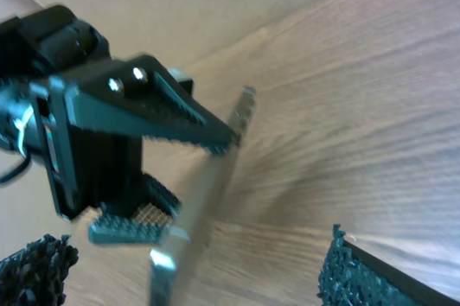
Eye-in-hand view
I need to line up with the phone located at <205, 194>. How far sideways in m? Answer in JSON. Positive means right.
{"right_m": 0.003}
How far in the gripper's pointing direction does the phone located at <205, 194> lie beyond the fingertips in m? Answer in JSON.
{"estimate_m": 0.028}
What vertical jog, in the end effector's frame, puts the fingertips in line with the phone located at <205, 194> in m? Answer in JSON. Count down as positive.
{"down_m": -0.005}
